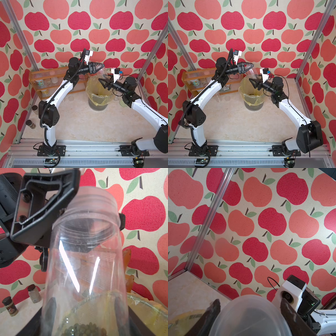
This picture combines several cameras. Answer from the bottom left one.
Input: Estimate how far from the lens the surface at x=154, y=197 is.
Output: 14 in
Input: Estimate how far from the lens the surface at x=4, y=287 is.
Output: 25 in
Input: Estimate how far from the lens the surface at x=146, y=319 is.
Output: 8 in
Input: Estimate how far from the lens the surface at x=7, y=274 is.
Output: 24 in
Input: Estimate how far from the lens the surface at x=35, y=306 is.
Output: 23 in
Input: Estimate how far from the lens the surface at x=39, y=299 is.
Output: 24 in
